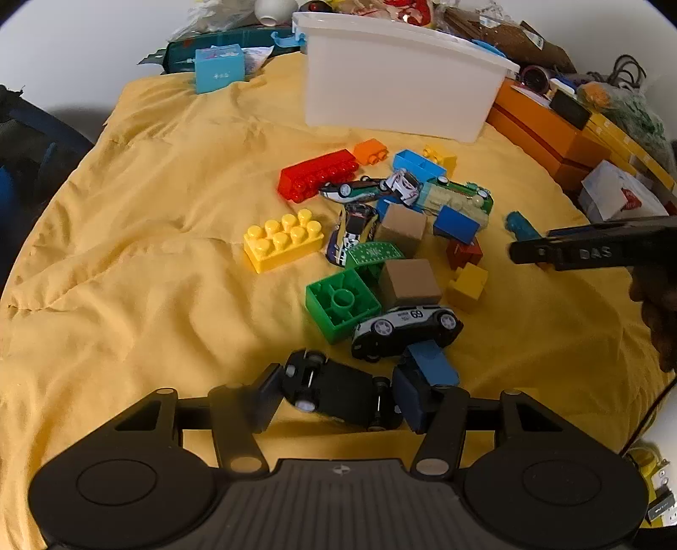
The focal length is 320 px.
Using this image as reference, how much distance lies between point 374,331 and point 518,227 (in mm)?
188

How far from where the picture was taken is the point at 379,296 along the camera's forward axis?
18.5 centimetres

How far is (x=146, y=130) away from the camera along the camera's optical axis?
28.0cm

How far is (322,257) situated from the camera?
0.208 m

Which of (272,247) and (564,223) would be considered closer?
(272,247)

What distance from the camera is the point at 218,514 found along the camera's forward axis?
0.145ft

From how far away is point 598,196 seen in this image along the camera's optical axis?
301 mm

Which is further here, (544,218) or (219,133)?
(544,218)

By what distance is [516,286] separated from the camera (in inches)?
8.51

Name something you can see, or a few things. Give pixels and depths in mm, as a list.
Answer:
- white bin (397, 85): 286 mm
- yellow cloth (148, 212): 207 mm
- upturned black toy car (338, 398): 139 mm

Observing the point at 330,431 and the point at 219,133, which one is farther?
the point at 219,133

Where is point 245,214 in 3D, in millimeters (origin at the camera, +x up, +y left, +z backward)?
(63, 67, -219)

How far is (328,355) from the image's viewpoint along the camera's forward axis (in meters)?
0.168

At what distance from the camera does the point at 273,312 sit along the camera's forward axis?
0.175 metres

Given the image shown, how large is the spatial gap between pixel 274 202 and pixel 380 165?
124 millimetres

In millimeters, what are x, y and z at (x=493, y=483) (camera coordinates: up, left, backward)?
(-37, -31, -50)

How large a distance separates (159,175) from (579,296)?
37.4 cm

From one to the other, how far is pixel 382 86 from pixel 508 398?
13.09 inches
